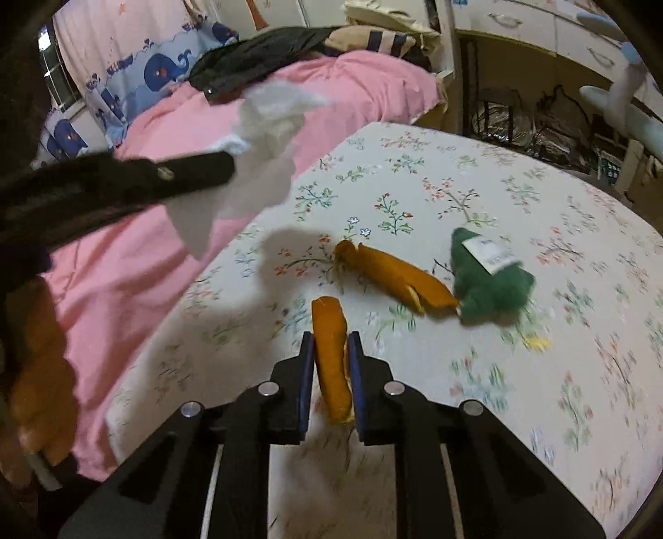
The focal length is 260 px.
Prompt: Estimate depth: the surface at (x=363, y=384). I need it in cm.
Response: about 8.2 centimetres

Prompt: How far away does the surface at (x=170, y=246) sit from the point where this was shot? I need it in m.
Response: about 0.218 metres

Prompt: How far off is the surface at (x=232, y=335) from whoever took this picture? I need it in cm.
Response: about 17.9 centimetres

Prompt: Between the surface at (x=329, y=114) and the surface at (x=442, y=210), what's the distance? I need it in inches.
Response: about 10.0 inches

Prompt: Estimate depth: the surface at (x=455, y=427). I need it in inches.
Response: about 2.5 inches

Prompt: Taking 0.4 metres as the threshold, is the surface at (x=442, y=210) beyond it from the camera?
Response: no

